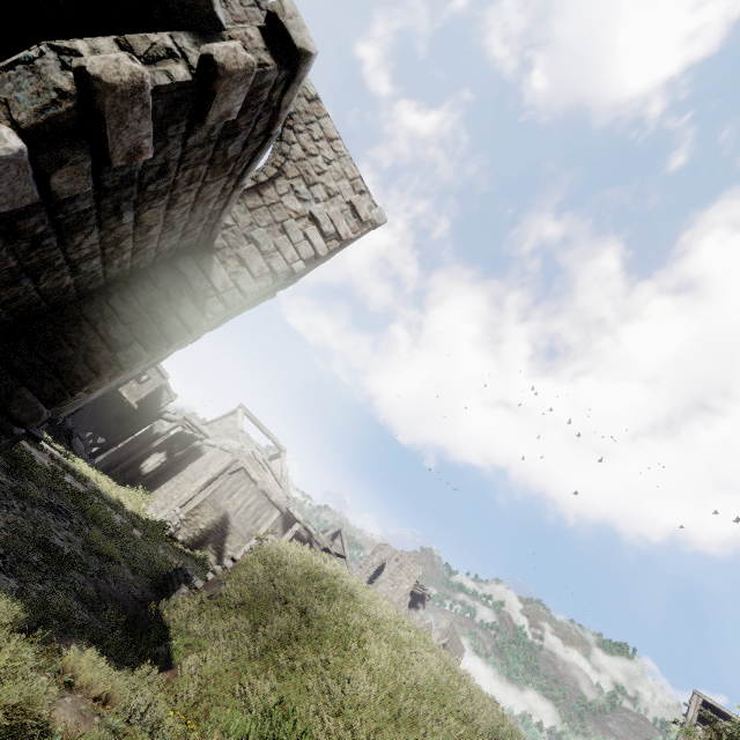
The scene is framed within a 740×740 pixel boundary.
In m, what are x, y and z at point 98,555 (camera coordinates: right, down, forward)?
(-6.84, 4.68, 9.33)

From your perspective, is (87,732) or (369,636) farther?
(369,636)

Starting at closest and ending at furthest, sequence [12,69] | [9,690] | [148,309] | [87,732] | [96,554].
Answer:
[9,690], [12,69], [87,732], [148,309], [96,554]

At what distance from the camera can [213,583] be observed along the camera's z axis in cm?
962

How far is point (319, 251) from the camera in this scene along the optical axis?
8766 millimetres

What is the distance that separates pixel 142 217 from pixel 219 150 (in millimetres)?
1360

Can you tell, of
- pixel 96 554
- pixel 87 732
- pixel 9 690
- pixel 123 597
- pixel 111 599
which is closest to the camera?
pixel 9 690

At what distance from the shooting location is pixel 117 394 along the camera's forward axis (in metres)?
26.9

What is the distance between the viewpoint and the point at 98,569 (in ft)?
28.3

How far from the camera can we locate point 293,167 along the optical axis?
339 inches

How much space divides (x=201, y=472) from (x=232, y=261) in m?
16.6

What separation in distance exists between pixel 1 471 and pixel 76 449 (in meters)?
10.8

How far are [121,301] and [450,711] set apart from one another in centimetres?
826

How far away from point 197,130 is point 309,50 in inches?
48.9

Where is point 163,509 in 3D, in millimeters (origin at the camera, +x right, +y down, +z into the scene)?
(-10354, 6990, 18562)

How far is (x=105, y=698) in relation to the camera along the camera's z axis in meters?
3.47

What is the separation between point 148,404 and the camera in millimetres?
30078

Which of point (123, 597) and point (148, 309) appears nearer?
point (148, 309)

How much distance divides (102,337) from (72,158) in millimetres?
4486

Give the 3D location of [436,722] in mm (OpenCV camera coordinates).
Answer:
(895, 4739, 4980)

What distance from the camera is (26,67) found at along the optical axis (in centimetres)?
233

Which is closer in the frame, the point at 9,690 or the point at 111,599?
the point at 9,690

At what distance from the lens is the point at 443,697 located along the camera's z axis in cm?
531
